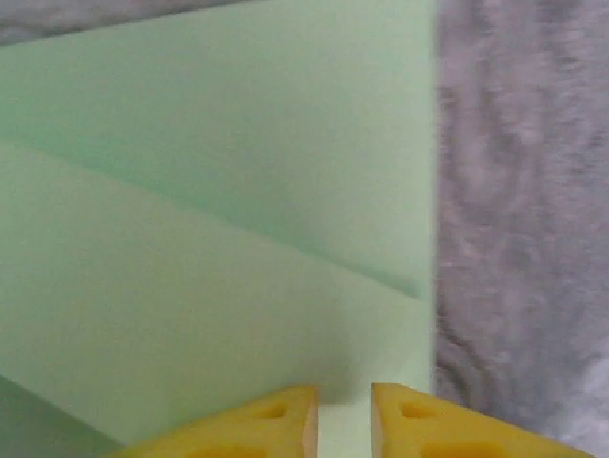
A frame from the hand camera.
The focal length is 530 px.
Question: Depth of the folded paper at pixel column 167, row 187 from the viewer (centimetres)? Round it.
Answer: 7

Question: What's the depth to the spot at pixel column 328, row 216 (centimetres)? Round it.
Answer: 9

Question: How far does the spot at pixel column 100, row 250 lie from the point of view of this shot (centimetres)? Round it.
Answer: 7

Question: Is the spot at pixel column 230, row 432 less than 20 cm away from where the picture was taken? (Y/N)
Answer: Y

